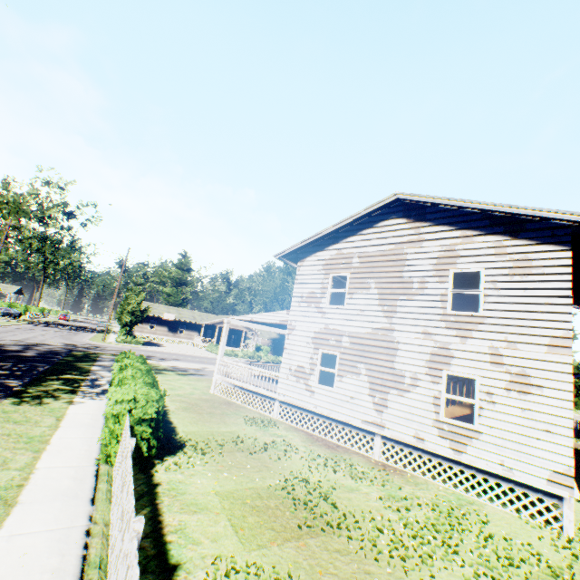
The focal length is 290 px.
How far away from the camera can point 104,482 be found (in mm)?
6035

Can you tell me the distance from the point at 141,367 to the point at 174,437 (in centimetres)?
324

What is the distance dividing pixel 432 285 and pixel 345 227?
4870 mm

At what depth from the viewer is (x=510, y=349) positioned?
8.72 meters

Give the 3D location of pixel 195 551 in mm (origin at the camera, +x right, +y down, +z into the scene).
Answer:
(-1544, 4261, 4727)

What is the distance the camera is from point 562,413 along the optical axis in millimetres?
7715

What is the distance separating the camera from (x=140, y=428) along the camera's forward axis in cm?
692

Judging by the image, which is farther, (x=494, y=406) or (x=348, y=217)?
(x=348, y=217)

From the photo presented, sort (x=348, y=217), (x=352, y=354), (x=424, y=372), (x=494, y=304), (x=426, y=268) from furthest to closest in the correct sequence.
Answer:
(x=348, y=217) → (x=352, y=354) → (x=426, y=268) → (x=424, y=372) → (x=494, y=304)

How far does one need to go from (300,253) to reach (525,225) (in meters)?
9.10

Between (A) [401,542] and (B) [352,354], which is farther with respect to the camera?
(B) [352,354]

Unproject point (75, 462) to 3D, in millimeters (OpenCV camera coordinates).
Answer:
(-4908, 3953, 6641)

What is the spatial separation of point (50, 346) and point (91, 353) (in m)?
4.10

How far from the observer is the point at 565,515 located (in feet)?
23.8

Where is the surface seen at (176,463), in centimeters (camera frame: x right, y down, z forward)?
(-294, 449, 750)

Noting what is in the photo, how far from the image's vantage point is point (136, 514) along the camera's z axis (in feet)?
17.7

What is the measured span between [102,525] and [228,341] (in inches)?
2102

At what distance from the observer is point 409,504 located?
7484 millimetres

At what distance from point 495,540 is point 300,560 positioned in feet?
15.7

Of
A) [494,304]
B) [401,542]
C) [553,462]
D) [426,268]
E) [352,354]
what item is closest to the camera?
[401,542]

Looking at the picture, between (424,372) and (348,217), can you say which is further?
(348,217)

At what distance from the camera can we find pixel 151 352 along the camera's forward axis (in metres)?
32.1

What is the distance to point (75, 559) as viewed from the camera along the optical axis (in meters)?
4.09
